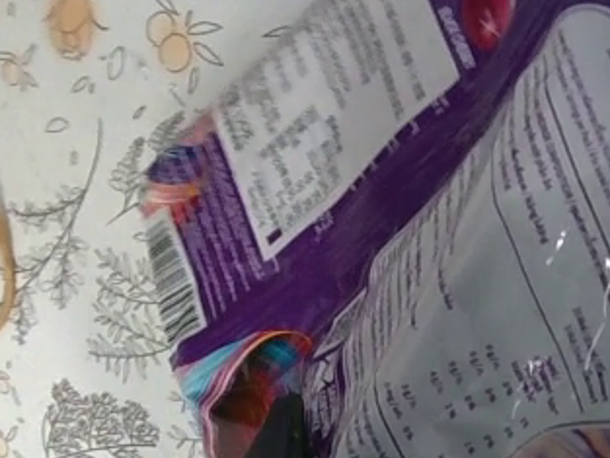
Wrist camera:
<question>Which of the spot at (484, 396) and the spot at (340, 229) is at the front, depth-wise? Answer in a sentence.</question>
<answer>Of the spot at (484, 396) and the spot at (340, 229), nearest the camera position is the spot at (484, 396).</answer>
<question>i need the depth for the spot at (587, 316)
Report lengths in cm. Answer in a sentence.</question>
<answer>The distance from the camera to the spot at (587, 316) is 9.8 centimeters.</answer>
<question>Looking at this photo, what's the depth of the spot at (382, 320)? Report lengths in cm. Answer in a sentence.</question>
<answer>From where the picture was taken, the spot at (382, 320) is about 12.6 centimeters away.</answer>
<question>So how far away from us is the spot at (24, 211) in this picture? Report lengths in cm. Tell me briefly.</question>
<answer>The depth of the spot at (24, 211) is 25.4 centimeters.</answer>
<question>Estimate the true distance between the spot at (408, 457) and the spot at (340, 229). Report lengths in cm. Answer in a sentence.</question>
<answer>Measured point to point, the spot at (408, 457) and the spot at (340, 229) are 5.7 centimeters apart.</answer>
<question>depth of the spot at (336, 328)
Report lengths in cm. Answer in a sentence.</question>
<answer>The spot at (336, 328) appears at a camera distance of 14.8 centimeters.</answer>
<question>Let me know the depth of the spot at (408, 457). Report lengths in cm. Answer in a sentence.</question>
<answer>The picture puts the spot at (408, 457) at a depth of 11.0 centimeters.</answer>
